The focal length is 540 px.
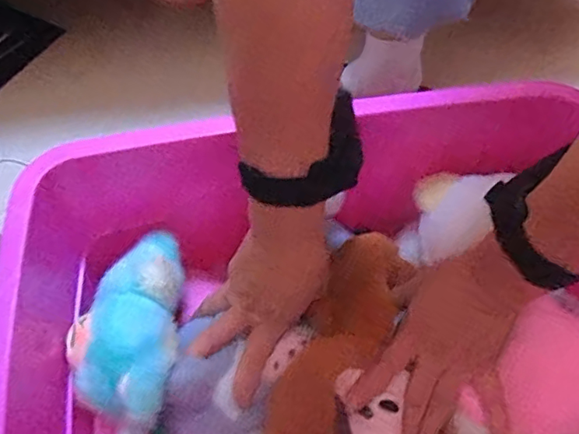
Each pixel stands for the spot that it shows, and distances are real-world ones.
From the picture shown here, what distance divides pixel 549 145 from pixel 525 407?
219 mm

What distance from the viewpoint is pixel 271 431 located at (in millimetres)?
375

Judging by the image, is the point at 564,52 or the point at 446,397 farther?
the point at 564,52

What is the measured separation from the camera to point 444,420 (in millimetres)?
432

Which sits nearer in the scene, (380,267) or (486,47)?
(380,267)

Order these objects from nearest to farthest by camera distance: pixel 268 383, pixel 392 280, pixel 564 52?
pixel 268 383 < pixel 392 280 < pixel 564 52

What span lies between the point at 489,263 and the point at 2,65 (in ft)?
2.639

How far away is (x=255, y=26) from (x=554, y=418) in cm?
34.5

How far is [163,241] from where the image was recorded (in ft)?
1.503

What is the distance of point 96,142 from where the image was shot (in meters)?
0.414

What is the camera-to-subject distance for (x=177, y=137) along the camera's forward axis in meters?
0.425

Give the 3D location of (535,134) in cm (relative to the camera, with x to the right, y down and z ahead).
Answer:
(21.3, -7.2, 47.9)

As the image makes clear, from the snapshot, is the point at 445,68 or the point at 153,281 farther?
the point at 445,68

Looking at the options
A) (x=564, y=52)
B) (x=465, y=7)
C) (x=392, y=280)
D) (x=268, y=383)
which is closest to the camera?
(x=268, y=383)

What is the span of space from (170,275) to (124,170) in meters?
0.125

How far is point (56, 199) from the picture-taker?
457mm

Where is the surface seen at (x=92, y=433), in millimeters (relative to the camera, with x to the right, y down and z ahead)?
(-159, 175, 434)

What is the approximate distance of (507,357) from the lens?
42.7 centimetres

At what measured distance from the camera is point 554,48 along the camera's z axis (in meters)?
0.878

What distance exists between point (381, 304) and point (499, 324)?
0.094 m

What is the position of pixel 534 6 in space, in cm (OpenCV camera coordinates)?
(39.7, -34.3, 89.2)

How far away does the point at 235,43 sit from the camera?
1.007ft

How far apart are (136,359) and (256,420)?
10.2 cm
